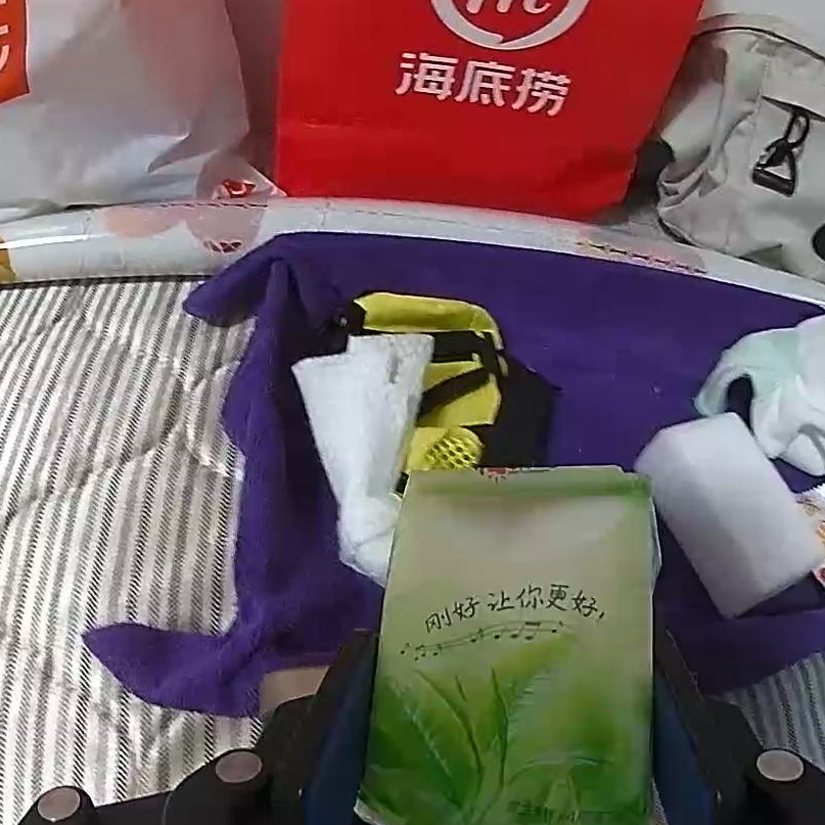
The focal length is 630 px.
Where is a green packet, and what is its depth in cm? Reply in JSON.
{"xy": [514, 659], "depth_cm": 10.3}
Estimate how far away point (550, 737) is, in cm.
9.8
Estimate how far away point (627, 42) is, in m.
0.285
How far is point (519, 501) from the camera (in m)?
0.121
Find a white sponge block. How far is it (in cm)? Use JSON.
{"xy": [741, 525], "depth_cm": 23.7}
